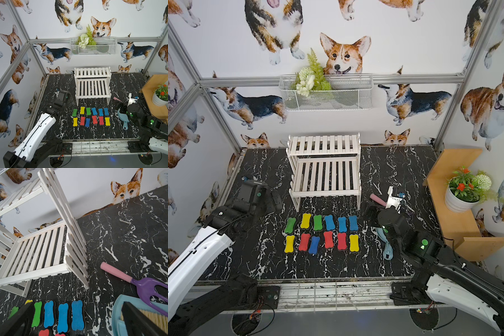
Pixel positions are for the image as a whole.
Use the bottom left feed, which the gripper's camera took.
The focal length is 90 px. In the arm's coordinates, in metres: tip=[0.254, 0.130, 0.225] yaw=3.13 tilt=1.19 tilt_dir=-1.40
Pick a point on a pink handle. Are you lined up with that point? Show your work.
Pink handle: at (117, 272)
Where the gripper would land if it went straight down: (112, 325)
Offset right in the image: about 0.040 m
Offset up in the image: about 0.123 m
Image right, in the arm's axes = (cos(yaw), sin(yaw)) = (cos(3.13), sin(3.13)) = (-1.000, 0.012)
Image up, in the arm's axes = (-sin(yaw), cos(yaw)) = (-0.012, -1.000)
Move = offset right * image right + offset up * image up = 0.040 * (-1.000, 0.012) + 0.123 * (-0.012, -1.000) = (-0.041, -0.123) m
New position = tip + move = (0.254, 0.130) + (-0.041, -0.123) = (0.213, 0.007) m
Distance to move = sqrt((-0.041)^2 + (-0.123)^2) = 0.130 m
Lined up (within 0.02 m)? 0.130 >= 0.02, so no
